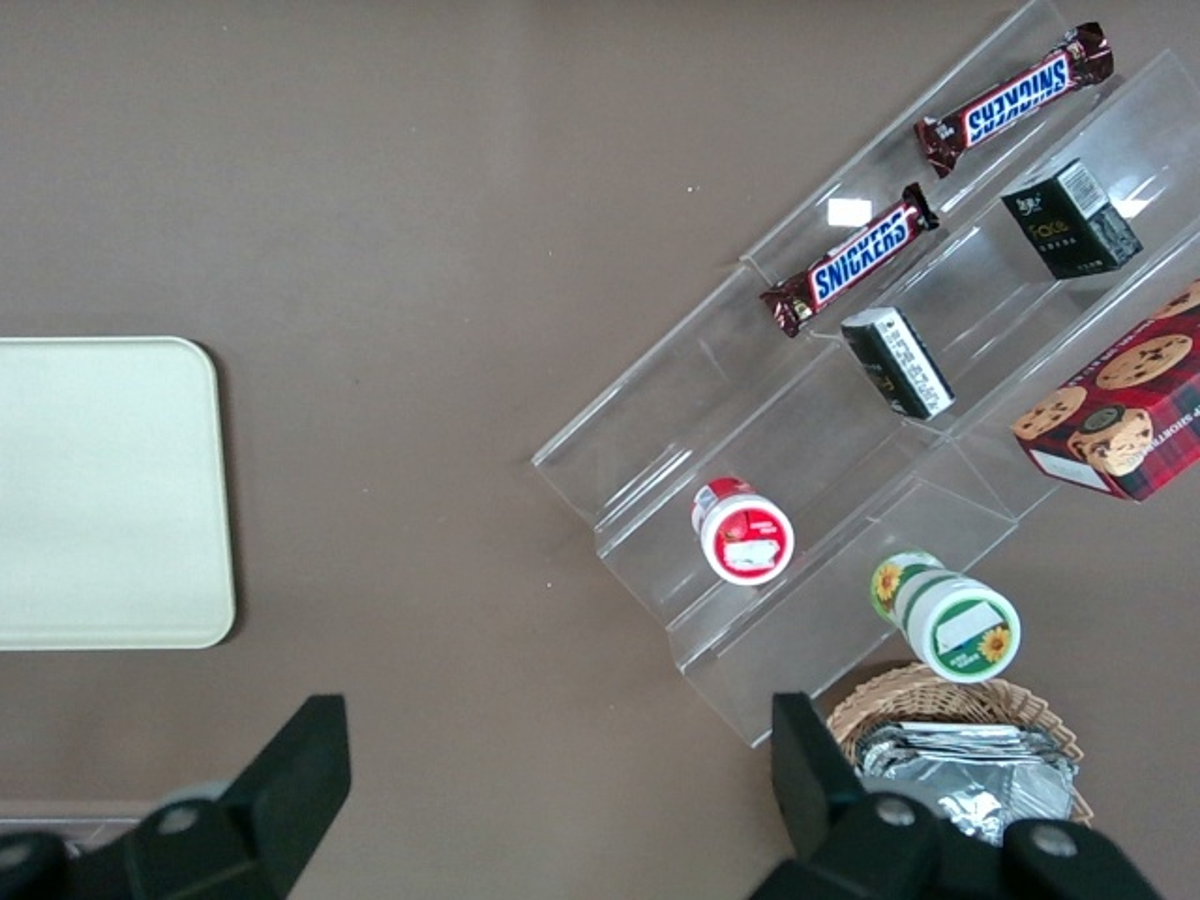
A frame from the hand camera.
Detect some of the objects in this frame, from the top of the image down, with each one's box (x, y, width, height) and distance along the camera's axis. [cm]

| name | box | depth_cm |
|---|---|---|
| clear plastic display rack | [532, 0, 668, 744] | 60.9 |
| chocolate candy bar | [759, 184, 180, 154] | 51.5 |
| chocolate candy bar | [842, 308, 112, 112] | 43.2 |
| white tub with red lid | [692, 478, 103, 107] | 40.9 |
| white tub with sunflower | [870, 551, 152, 131] | 38.1 |
| wicker basket | [829, 664, 264, 161] | 62.2 |

